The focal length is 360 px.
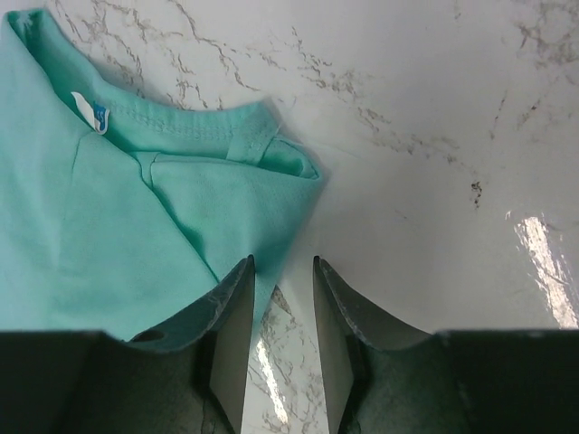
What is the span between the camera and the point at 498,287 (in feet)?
0.406

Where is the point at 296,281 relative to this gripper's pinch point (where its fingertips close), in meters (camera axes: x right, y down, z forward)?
(0.006, 0.008, 0.010)

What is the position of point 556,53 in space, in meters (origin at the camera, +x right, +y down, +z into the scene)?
(0.083, -0.051, 0.109)

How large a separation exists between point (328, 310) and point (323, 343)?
0.023m

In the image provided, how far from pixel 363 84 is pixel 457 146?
0.042m

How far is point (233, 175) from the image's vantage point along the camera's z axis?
156 mm

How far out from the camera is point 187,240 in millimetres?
172

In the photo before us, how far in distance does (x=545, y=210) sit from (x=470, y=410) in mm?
111

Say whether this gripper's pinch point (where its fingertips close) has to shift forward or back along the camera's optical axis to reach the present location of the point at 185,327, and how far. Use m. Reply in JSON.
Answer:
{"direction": "back", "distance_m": 0.070}

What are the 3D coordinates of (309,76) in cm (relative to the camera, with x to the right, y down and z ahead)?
(0.9, -5.8, 14.4)

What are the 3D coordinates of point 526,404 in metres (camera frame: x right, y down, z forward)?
(0.020, 0.016, 0.030)

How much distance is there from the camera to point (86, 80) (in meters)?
0.190

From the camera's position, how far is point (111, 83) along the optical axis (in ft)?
0.635

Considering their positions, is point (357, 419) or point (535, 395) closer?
point (535, 395)

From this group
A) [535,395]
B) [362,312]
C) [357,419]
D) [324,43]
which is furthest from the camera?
[324,43]

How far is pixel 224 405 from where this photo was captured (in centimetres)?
7.7

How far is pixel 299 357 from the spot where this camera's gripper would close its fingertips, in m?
0.047

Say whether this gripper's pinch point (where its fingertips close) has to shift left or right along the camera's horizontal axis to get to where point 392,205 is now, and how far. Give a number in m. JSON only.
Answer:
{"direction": "right", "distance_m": 0.042}

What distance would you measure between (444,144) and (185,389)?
0.114 m

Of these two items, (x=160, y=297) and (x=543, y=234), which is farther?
(x=160, y=297)

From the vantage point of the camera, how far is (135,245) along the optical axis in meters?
0.188

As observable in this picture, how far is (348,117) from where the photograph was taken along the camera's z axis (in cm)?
13.9

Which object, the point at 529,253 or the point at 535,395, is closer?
the point at 535,395

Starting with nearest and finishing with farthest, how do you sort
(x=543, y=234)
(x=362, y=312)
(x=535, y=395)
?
(x=535, y=395), (x=362, y=312), (x=543, y=234)

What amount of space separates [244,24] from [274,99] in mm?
36

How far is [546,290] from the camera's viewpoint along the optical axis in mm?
117

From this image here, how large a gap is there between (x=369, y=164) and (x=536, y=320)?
80 mm
